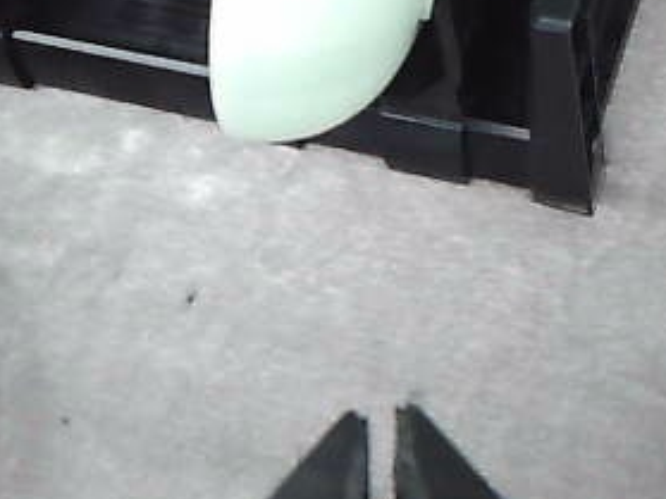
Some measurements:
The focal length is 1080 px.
Less than 0.3 m from the camera: is that where point 516,349 is? True or false? -> true
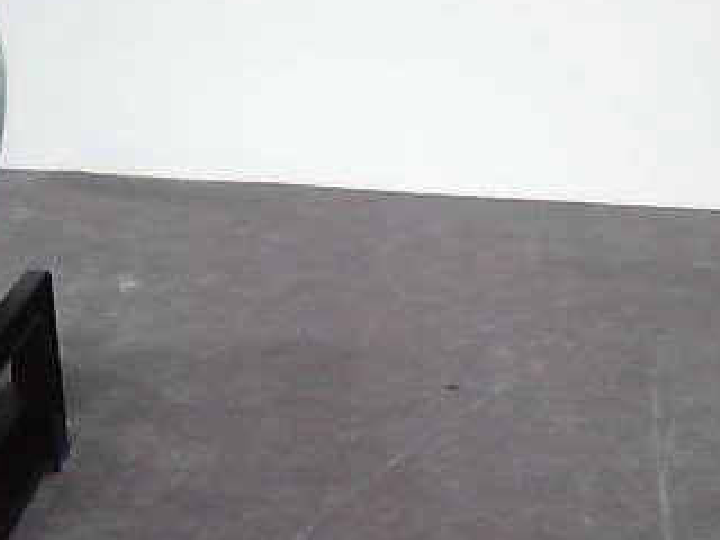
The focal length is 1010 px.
Less than 0.2 m from the camera: is that where point 223,469 is? True or false? -> false
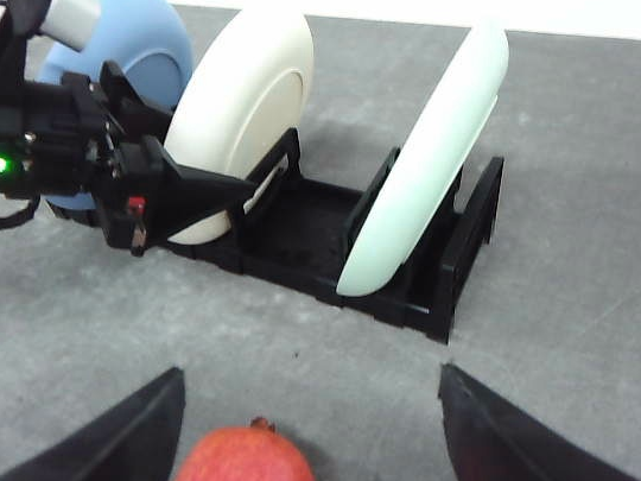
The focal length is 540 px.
Less than 0.84 m from the camera: is that where the white plate @ 247,103 is? True or false? -> true
